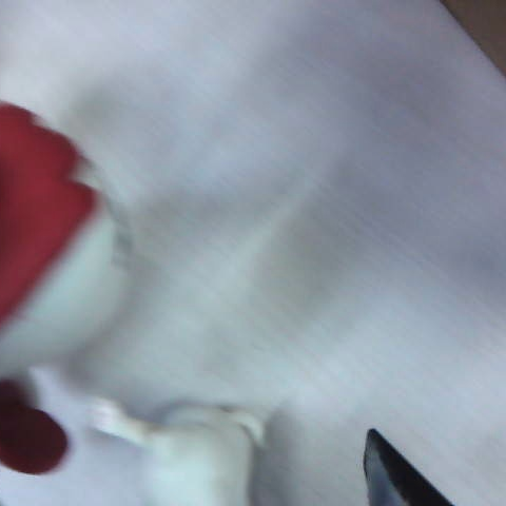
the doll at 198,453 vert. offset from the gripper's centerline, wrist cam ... Down: 1.6 inches
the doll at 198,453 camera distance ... 5.5 inches
